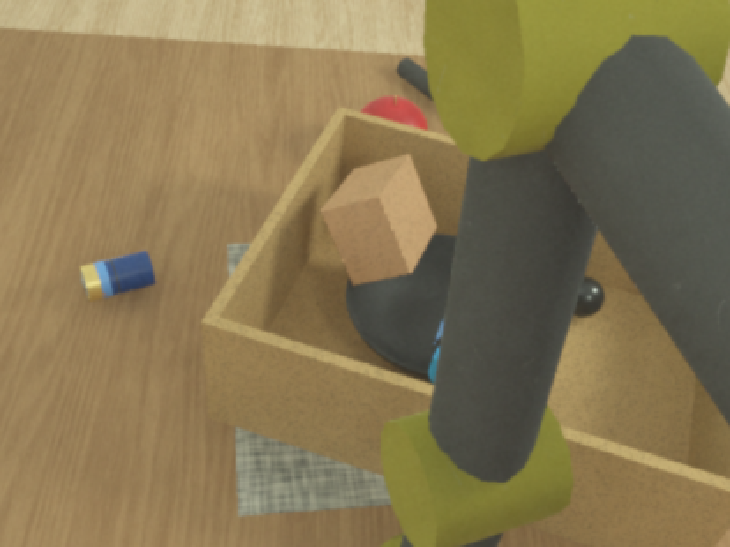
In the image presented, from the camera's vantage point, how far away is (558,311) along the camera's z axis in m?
0.38

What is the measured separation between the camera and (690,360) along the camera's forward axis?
0.28m

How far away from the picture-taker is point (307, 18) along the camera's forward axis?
2.48 metres

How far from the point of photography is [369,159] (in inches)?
34.22

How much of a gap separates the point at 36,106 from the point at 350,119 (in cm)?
39.7

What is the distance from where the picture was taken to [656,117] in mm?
282

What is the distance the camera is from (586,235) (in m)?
0.36

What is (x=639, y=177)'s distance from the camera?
282 millimetres

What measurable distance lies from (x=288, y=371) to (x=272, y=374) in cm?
1.6

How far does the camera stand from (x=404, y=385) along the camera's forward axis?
61.9cm

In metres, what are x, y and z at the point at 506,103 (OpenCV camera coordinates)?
(0.047, -0.056, 0.295)

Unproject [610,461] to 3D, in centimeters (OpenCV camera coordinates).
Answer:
(16.9, 12.9, 59.9)

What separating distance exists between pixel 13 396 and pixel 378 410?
313mm

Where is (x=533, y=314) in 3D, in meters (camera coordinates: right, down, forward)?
(0.072, 0.018, 0.376)

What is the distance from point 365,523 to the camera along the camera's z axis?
2.206 feet
